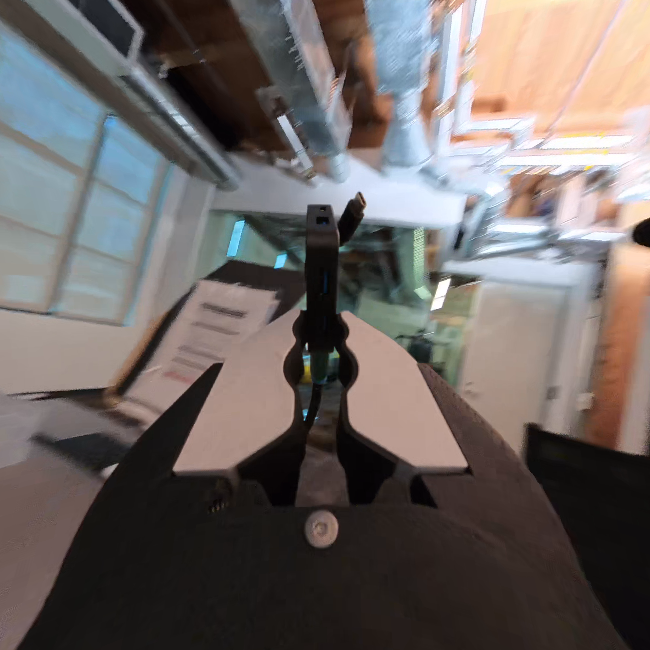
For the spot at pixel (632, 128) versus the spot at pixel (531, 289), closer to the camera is the spot at pixel (632, 128).
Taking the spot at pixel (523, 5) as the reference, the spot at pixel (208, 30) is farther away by sixty-seven centimetres.
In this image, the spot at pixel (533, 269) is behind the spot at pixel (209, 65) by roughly seventy-three centimetres.
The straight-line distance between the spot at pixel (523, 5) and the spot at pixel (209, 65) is two hundred sixty-two centimetres.
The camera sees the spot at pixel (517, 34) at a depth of two hundred four centimetres.
